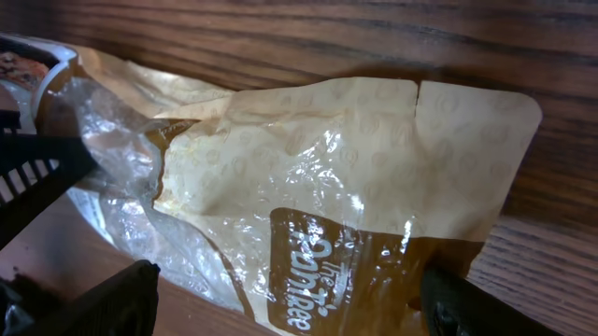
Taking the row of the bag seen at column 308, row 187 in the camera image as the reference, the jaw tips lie below it.
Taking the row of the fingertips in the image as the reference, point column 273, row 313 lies below it.
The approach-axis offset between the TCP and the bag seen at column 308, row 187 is 1.4 cm.
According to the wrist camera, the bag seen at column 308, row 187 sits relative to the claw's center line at 2.5 cm up.
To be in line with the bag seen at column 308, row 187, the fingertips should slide 0.4 cm right.
